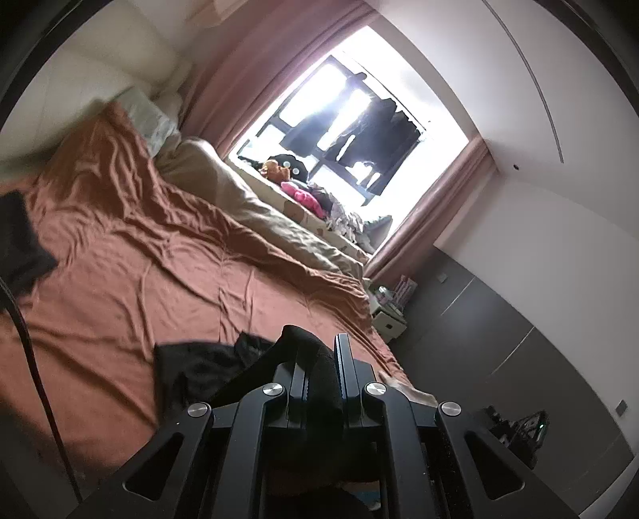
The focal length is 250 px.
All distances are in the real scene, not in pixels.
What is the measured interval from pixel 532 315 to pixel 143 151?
2374mm

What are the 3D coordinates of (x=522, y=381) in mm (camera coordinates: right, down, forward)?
(1299, 684, 1099)

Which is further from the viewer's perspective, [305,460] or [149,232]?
[149,232]

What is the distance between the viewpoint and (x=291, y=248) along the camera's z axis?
129.4 centimetres

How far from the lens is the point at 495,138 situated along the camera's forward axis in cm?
150.9

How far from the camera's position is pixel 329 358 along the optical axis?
0.351 feet

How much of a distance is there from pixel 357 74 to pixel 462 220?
68.99 inches

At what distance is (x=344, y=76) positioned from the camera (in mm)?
1767

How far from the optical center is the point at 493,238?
1.763 metres

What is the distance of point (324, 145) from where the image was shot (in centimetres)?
214.2

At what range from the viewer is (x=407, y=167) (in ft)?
7.367

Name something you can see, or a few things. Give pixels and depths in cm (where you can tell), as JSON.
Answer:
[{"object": "beige duvet", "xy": [248, 208], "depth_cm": 123.5}, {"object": "black garment", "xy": [208, 367]}]

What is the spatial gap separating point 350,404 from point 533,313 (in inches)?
73.99

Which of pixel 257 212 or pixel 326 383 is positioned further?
pixel 257 212

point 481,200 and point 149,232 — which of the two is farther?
point 481,200

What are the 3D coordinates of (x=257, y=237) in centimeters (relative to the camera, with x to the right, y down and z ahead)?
(-28.8, -16.8, 104.1)

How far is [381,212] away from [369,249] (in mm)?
469

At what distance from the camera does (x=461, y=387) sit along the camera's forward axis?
1449 mm
